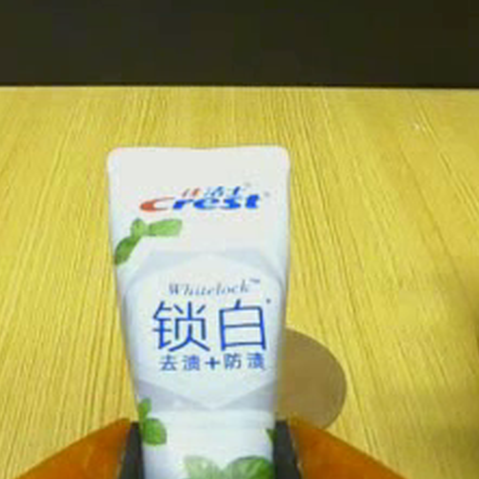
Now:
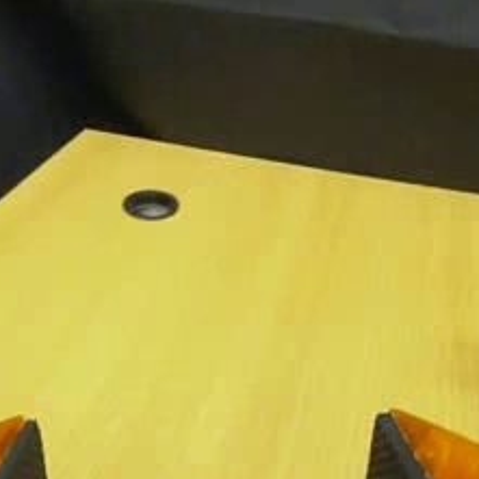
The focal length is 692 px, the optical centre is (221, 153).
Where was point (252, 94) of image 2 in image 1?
out of view
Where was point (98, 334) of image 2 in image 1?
out of view
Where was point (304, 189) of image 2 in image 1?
out of view
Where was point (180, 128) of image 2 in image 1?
out of view
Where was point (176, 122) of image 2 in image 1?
out of view
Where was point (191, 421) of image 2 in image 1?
out of view
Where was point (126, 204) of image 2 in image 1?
out of view
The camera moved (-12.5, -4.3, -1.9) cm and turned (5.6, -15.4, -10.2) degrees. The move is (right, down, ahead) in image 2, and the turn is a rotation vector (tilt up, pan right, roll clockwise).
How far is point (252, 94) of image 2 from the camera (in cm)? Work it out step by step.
Match in image 1: out of view, so can't triangulate
Depth by eye ≈ 70.6 cm
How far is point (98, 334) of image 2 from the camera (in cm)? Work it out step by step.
Match in image 1: out of view, so can't triangulate
Depth by eye ≈ 45.4 cm
